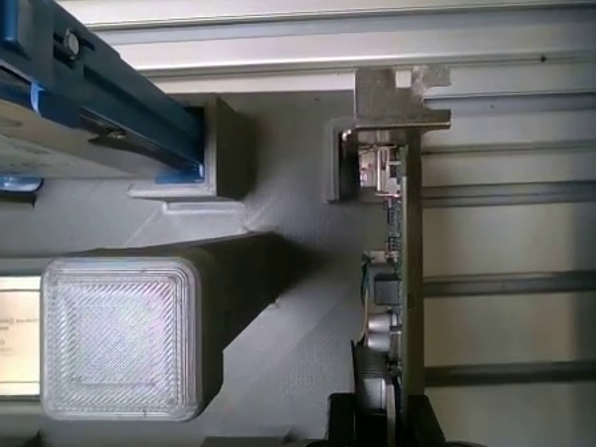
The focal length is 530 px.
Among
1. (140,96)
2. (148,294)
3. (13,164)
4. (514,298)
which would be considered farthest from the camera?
(514,298)

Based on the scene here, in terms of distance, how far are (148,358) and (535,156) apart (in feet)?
0.64

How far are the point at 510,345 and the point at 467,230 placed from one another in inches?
2.12

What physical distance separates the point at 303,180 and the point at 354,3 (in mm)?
84

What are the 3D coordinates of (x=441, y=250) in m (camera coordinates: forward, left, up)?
(0.229, -0.064, -0.012)

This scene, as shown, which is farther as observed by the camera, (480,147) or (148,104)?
(480,147)

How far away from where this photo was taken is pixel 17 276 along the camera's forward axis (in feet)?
0.76

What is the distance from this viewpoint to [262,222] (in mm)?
231

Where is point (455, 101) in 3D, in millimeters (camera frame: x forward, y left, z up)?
(228, -71, 54)

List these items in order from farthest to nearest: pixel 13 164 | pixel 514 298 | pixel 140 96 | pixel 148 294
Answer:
pixel 514 298 → pixel 13 164 → pixel 140 96 → pixel 148 294

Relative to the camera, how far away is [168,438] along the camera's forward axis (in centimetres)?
23.4

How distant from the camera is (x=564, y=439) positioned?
0.22m

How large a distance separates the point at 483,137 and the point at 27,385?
8.71 inches

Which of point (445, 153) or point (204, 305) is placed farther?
point (445, 153)

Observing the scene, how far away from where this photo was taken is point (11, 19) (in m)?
0.09

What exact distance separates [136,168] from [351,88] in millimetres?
99

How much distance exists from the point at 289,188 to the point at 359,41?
0.241 feet

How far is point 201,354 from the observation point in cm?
9.2

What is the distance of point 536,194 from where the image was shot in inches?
8.82

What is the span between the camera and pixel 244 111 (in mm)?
233

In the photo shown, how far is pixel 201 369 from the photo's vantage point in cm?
9.2

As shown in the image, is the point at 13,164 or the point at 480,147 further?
the point at 480,147

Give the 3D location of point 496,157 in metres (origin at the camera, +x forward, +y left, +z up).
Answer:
(0.226, -0.088, 0.029)
